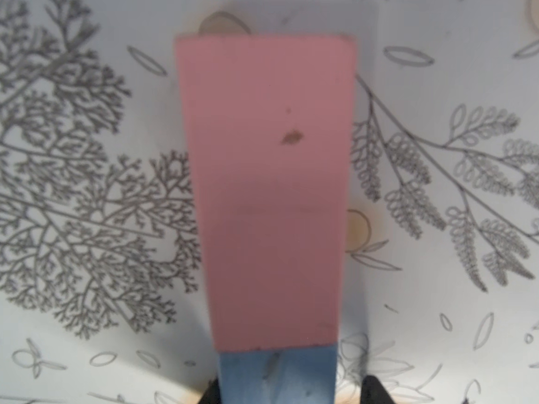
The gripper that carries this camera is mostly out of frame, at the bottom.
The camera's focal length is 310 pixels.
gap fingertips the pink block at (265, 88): 82 mm
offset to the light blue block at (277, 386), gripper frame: left 3 mm / up 19 mm / back 13 mm
